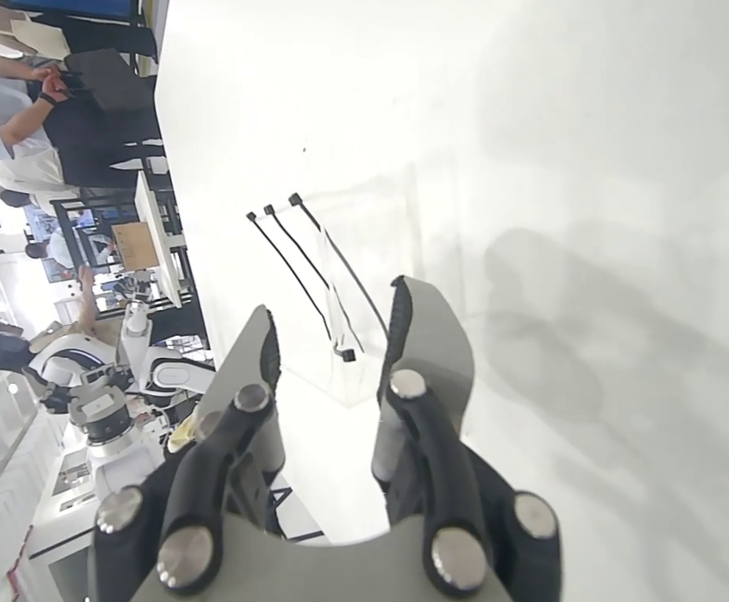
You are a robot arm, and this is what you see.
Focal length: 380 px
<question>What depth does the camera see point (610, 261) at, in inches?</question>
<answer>approximately 4.1in</answer>
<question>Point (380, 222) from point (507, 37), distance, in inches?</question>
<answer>approximately 3.3in</answer>
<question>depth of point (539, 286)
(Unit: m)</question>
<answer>approximately 0.123m</answer>
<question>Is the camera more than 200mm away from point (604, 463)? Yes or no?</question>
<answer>no</answer>
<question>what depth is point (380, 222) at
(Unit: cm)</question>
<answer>approximately 17.8cm</answer>
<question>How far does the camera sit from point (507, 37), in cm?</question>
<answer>approximately 11.2cm</answer>
